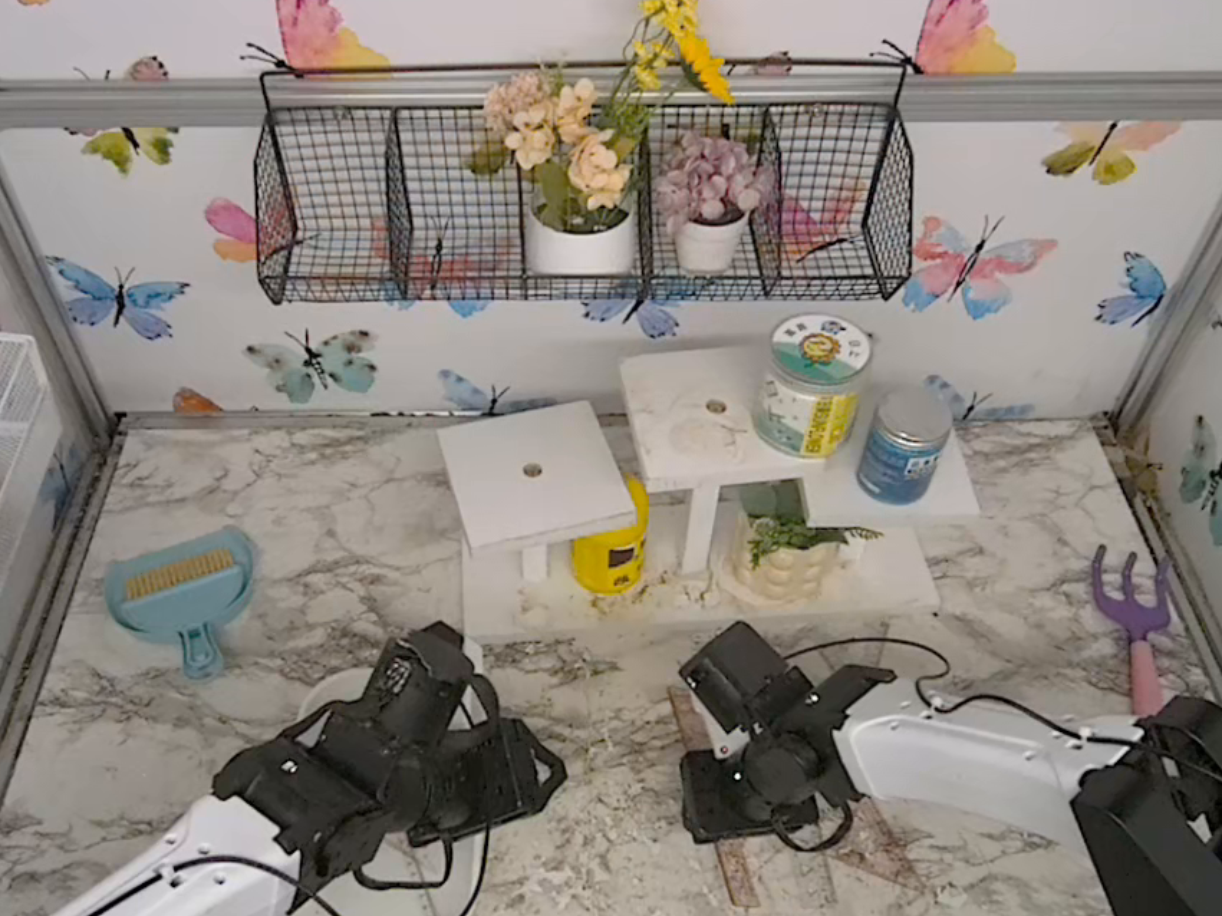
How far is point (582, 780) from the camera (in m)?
0.956
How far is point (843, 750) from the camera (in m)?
0.657
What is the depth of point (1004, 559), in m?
1.120
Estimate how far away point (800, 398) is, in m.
0.840
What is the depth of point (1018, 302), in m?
1.151
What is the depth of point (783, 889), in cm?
89.7
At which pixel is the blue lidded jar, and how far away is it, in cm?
(908, 430), 89.4 cm
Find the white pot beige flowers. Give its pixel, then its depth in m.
(569, 233), 0.923 m
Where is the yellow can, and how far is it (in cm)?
(609, 563), 102.1 cm
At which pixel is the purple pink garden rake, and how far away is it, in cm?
(1123, 605), 108.1 cm
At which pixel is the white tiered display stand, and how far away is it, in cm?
(681, 519), 103.0 cm
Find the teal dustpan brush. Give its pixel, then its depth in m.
(183, 589), 1.071 m
